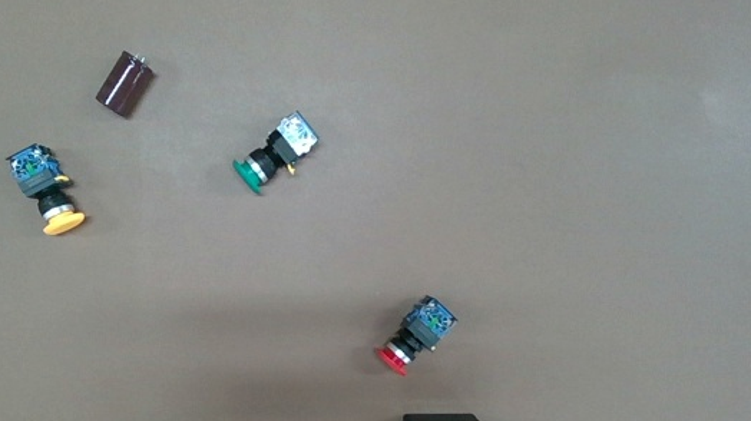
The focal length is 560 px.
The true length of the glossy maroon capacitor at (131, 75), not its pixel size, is 2 in.
